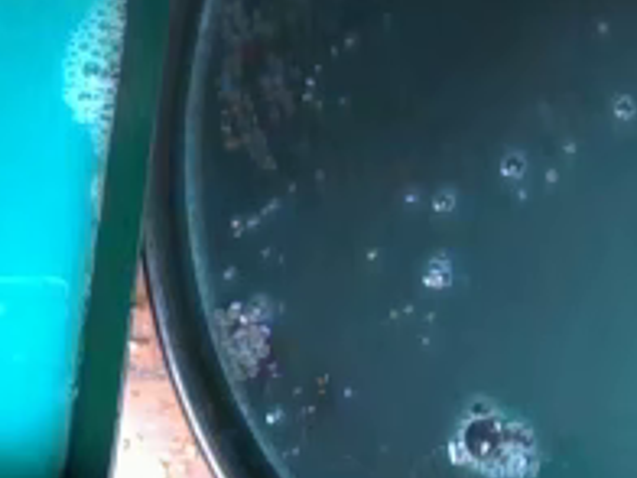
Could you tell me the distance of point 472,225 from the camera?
322mm

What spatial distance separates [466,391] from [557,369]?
0.030m

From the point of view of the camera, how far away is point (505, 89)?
0.318 metres

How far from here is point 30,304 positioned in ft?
0.926

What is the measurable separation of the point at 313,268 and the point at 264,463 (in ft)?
0.194

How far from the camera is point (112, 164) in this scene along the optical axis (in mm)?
283

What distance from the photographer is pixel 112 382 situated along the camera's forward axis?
28.7 cm

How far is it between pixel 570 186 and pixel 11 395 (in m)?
0.174

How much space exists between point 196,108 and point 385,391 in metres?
0.102

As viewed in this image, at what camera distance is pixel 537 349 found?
33.5 cm

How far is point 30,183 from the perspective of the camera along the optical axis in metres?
0.277

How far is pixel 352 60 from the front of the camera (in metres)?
0.302

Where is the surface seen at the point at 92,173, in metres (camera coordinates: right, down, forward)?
(-0.062, -0.018, 0.282)

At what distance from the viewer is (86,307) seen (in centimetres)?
28.7

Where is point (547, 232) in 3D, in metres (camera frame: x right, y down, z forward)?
(0.066, -0.002, 0.330)

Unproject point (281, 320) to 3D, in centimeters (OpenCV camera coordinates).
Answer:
(-1.2, 2.3, 30.8)
